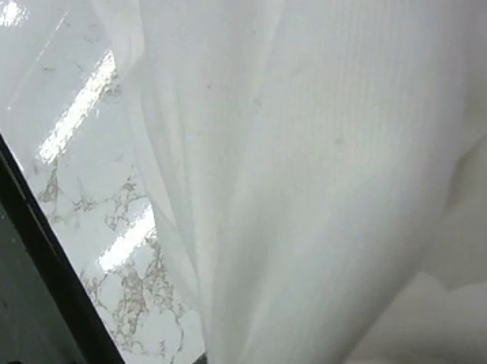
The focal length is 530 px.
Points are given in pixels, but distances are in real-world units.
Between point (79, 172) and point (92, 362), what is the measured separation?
5.70 inches

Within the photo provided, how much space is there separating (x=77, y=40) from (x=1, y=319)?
0.249 m

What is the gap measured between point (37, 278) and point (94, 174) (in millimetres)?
115

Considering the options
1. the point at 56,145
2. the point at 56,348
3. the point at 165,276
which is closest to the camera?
the point at 165,276

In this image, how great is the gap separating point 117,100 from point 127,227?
0.079 meters

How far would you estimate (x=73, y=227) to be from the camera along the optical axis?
38.0 cm

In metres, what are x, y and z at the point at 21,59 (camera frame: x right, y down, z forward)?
(-0.150, -0.083, 0.382)

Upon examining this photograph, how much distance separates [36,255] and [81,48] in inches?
6.58

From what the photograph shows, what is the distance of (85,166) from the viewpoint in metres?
0.361

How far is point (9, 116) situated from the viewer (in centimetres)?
40.1

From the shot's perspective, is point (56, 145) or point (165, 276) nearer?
point (165, 276)

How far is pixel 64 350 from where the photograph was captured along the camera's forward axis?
0.408 metres

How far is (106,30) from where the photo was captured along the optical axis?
0.318 m

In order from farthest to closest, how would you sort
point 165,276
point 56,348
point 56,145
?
point 56,348
point 56,145
point 165,276

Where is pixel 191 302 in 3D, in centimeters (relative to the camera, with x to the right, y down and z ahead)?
(-3.1, 7.2, 31.6)

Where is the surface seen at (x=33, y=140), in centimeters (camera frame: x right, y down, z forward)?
(-14.7, -2.8, 39.0)

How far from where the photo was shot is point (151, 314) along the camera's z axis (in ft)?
1.131

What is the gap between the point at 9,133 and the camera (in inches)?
16.02

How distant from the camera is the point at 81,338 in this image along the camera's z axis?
1.310ft

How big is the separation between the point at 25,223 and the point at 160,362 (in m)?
0.161

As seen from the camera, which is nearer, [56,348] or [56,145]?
[56,145]

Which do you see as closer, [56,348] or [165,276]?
[165,276]

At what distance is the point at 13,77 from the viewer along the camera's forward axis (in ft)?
1.282
